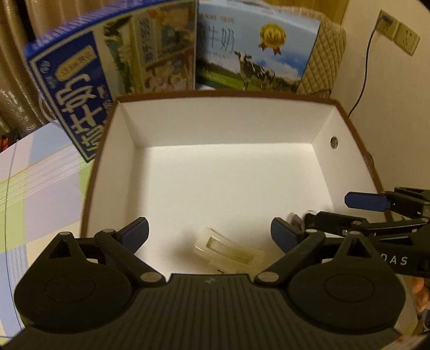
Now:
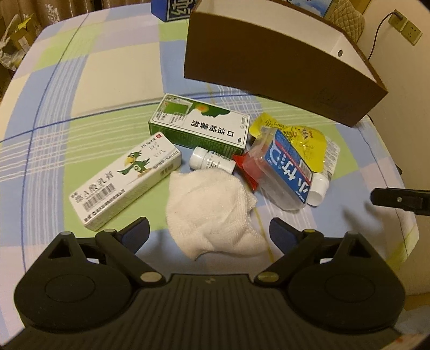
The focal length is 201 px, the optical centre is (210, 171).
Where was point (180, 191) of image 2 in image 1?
out of view
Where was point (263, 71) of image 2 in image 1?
hidden
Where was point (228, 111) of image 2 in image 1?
out of view
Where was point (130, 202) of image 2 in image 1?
out of view
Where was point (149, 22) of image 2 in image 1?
[70, 168]
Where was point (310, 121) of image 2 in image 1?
hidden
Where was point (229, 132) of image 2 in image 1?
out of view
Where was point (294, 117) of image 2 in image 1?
hidden
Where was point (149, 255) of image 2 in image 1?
out of view
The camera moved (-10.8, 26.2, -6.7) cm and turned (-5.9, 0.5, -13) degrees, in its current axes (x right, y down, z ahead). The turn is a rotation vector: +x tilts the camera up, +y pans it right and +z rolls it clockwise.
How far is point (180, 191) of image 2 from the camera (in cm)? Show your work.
Same point in image 1: out of view, so can't triangulate
Depth ≈ 15.8 cm
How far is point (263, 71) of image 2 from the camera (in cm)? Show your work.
Same point in image 1: hidden, so can't triangulate
Depth ≈ 26.3 cm
